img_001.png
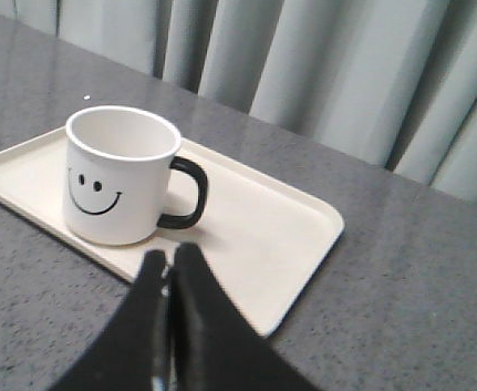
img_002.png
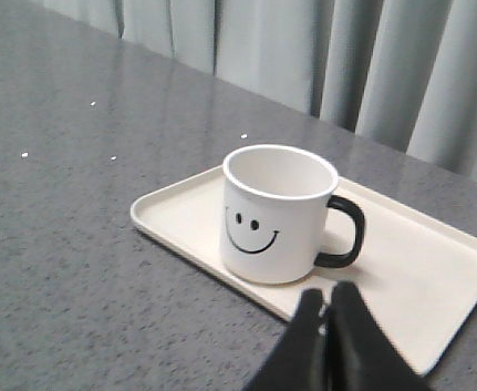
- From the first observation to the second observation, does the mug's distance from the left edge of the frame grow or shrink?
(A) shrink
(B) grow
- (B) grow
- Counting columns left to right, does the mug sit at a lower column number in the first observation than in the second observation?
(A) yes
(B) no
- (A) yes
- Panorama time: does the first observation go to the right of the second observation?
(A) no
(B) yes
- (B) yes
